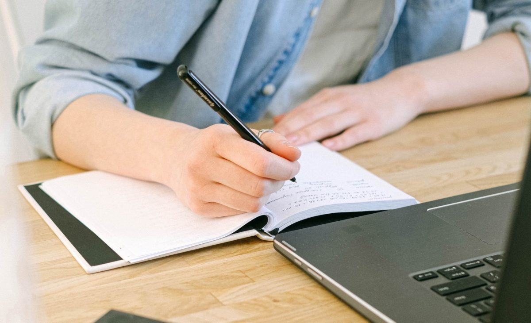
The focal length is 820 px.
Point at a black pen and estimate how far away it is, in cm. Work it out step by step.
Location: (219, 106)
Edges: (177, 68), (294, 179)
Size in the image = √((294 - 177)² + (179 - 68)²) = 161 px
True size ≈ 11.1 cm
Distance from the camera = focal length × true size / size in the image = 820 × 11.1 / 161 = 56.5 cm
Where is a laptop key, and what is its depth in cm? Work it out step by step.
Location: (458, 285)
Edges: (432, 290), (484, 280)
Size in the image = √((484 - 432)² + (290 - 280)²) = 53 px
True size ≈ 3.2 cm
Distance from the camera = focal length × true size / size in the image = 820 × 3.2 / 53 = 49.5 cm
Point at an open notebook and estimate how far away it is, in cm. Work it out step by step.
Location: (185, 230)
Edges: (47, 222), (413, 198)
Size in the image = √((413 - 47)² + (222 - 198)²) = 367 px
True size ≈ 27.7 cm
Distance from the camera = focal length × true size / size in the image = 820 × 27.7 / 367 = 61.9 cm
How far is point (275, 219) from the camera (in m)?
0.59
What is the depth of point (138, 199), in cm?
63.6
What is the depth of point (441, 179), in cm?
69.4
